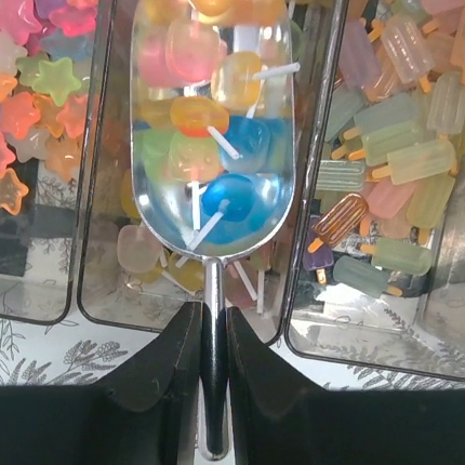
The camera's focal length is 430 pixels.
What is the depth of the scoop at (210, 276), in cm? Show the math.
Actual size ≈ 13.5 cm
Edge pixels: (207, 456), (215, 26)
Size in pixels = √((215 - 207)² + (456 - 26)²) = 430 px
Distance = focal length · actual size / size in pixels = 430 · 13.5 / 430 = 13.5 cm
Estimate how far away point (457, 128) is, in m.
0.188
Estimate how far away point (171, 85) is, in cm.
14.2
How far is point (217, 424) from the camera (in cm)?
11.9
